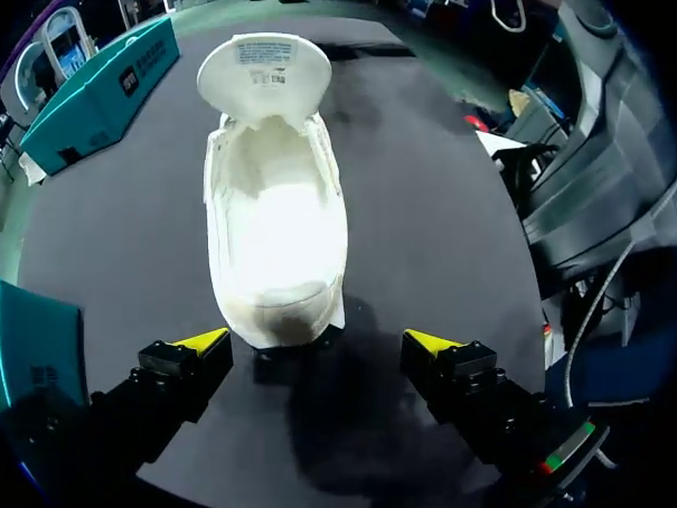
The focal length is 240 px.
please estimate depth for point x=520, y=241 About 25.9 cm from the camera.
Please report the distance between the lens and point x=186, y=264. Somewhere near 20.0 cm.
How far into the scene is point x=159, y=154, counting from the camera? Approximately 23.9 cm.
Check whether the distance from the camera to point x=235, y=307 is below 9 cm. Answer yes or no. no
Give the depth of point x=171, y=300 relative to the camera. 18.7 cm from the camera.
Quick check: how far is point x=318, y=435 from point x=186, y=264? Just about 20.6 cm.
